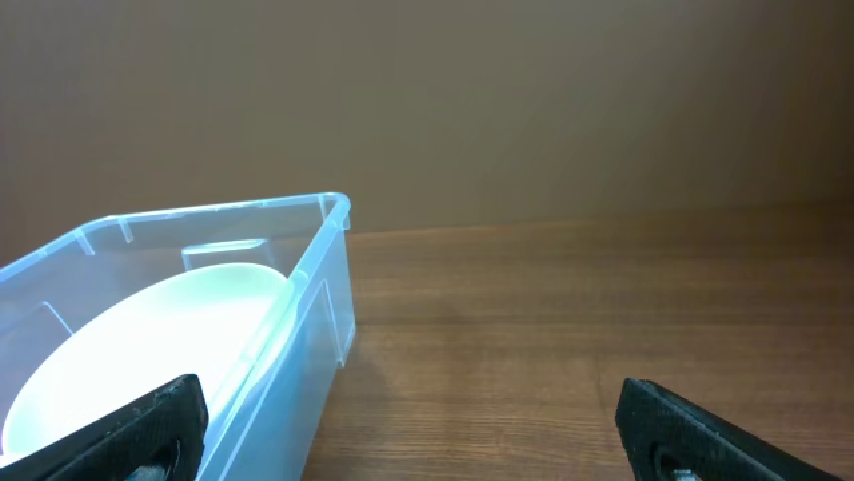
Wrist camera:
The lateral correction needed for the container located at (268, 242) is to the left.
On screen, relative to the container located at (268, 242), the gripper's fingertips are lower.
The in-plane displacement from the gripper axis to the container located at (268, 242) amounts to 15.1 centimeters left and 10.5 centimeters down.
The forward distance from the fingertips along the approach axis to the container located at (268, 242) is 30.6 centimeters.
